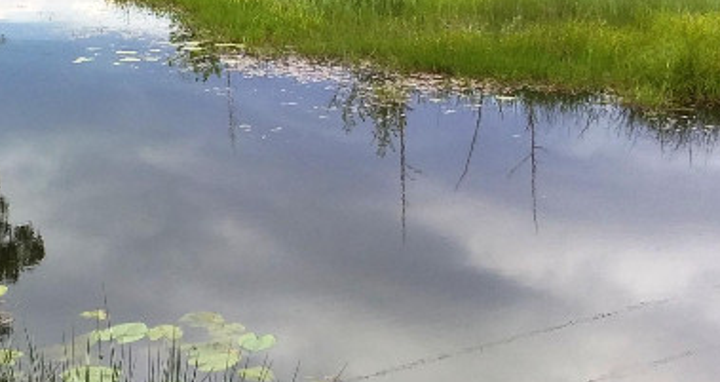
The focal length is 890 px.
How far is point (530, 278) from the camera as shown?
19.4ft

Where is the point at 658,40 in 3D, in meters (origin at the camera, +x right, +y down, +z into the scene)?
(3.55, -1.82, 11.18)

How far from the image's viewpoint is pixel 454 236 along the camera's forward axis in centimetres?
648

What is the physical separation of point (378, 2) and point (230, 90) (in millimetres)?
4097

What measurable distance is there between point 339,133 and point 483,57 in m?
3.17

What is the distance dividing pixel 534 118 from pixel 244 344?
5.68 metres

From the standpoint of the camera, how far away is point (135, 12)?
15.5 m

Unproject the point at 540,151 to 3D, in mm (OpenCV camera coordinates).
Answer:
(1654, -382, 8547)

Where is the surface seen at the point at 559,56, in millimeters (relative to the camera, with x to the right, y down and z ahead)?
(2443, -1684, 11350)

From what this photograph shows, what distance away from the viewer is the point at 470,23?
12633mm

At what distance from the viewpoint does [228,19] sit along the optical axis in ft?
44.6

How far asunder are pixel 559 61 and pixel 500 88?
3.14ft

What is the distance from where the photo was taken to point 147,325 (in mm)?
4809

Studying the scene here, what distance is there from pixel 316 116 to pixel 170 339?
498 cm

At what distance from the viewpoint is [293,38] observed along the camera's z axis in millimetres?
12629

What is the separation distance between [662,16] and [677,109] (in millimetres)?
2563

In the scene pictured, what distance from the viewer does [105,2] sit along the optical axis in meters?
16.4

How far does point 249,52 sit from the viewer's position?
12295mm
